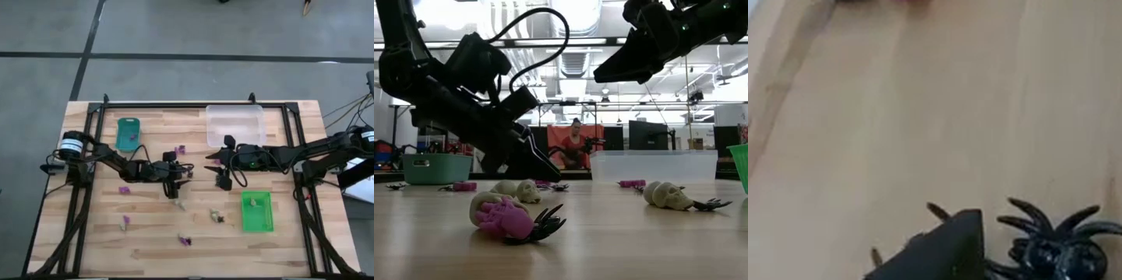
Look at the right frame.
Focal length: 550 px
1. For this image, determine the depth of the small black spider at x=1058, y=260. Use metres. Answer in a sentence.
Its depth is about 0.121 m.
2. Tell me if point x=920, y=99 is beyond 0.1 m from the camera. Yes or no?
Yes
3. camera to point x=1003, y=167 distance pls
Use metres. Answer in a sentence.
It's roughly 0.145 m from the lens.
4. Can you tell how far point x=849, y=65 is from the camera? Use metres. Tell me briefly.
Depth: 0.192 m.
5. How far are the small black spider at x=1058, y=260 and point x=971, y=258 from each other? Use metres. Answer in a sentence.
The distance is about 0.039 m.
